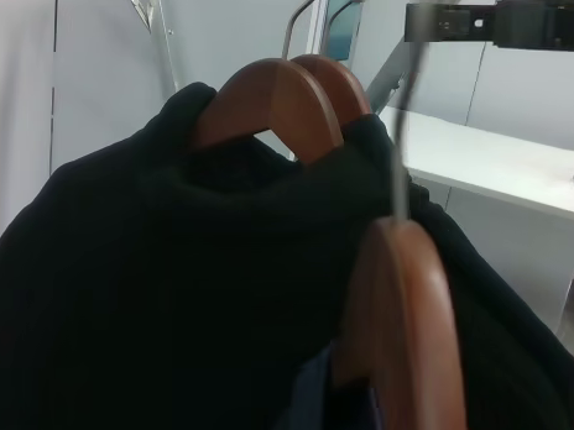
### What's the depth of pixel 551,245 in this frame, in mm? Digits only.
2429

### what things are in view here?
wooden hangers, dark clothing, a white surface, pale walls

### More than 740 mm between the camera and pixel 178,174?
No.

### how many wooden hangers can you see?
three

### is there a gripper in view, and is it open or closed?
i can't tell if it's open or closed, since no gripper fingers are clearly visible.

### As seen in the photo, which lies farther from the camera: pixel 157,0 or pixel 79,135?
pixel 79,135

### The spot at 163,313 and pixel 527,189: which is further from the camera?
pixel 527,189

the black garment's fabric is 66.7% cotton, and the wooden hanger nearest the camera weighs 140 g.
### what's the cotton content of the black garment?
66.7%

